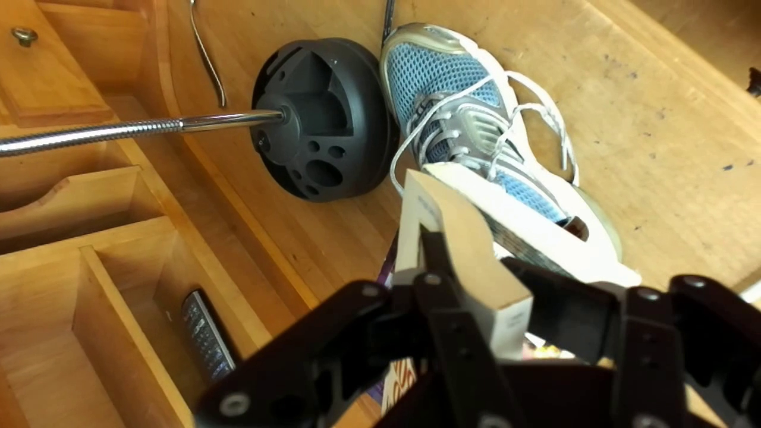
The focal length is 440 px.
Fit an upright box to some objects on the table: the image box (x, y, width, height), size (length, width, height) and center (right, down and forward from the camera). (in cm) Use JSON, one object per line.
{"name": "blue white running shoe", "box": [380, 23, 241, 236], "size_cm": [23.6, 9.4, 9.9], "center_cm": [8.4, -5.2, 33.4]}

